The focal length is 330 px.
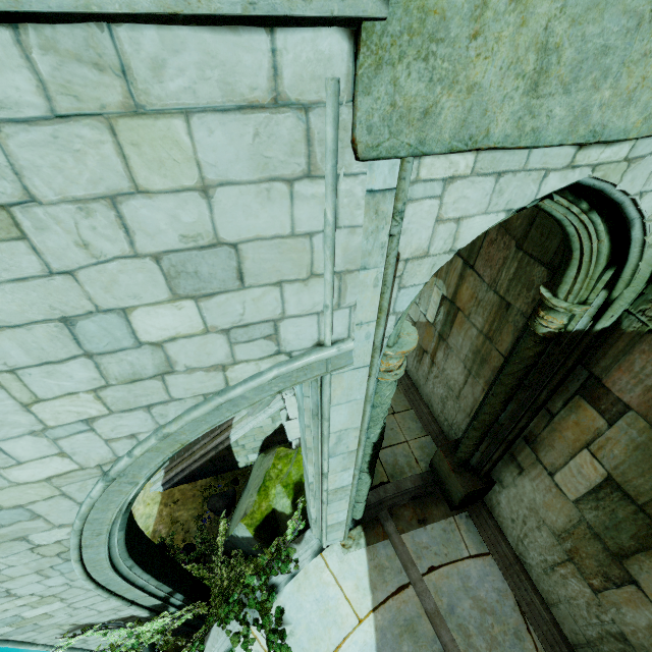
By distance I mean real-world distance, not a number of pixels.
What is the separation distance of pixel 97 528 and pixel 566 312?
5.49 metres

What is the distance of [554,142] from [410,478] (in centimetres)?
695

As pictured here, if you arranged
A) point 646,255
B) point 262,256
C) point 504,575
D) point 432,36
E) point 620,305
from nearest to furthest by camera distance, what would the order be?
point 432,36 → point 262,256 → point 646,255 → point 620,305 → point 504,575

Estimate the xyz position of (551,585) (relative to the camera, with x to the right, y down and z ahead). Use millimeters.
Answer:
(3753, 4312, 5422)

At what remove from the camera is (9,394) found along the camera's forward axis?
1979 millimetres

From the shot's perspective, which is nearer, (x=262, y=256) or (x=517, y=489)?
(x=262, y=256)

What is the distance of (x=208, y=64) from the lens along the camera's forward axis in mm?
1251

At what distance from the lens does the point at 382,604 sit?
5.78m

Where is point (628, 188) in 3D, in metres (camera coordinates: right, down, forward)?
(2.17, -0.99, 2.35)

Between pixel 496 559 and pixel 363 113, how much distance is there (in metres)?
7.85

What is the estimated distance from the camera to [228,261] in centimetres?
182

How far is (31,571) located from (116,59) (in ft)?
16.4

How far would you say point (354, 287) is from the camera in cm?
219

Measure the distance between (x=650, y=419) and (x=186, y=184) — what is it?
4930 millimetres

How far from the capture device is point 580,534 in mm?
4691

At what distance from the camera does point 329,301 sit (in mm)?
2191

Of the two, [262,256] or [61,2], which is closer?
[61,2]

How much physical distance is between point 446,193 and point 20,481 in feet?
12.3

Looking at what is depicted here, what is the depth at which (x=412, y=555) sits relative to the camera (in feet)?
20.7

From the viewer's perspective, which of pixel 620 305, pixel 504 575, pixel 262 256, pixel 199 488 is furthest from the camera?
pixel 199 488

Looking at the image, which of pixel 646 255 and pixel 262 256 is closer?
pixel 262 256

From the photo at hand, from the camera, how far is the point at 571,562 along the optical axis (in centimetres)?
495

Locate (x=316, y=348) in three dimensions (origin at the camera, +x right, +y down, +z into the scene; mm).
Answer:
(-74, 176, 2496)
